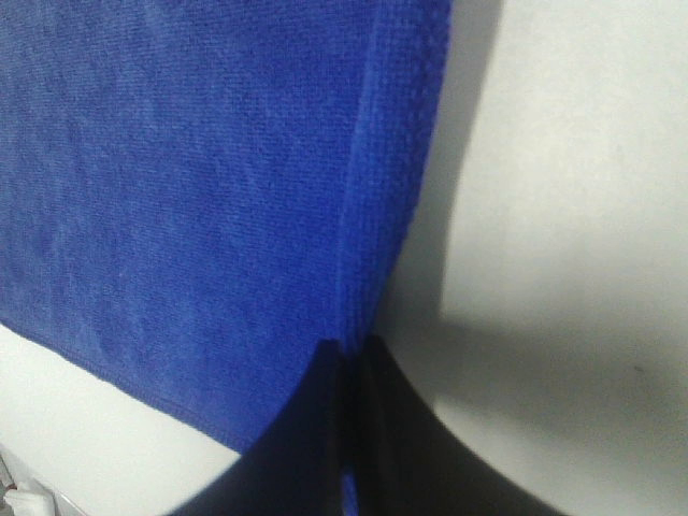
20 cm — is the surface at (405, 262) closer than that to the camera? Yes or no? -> yes
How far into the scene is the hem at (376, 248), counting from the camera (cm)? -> 11.1 cm
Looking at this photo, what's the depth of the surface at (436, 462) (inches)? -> 2.8 in
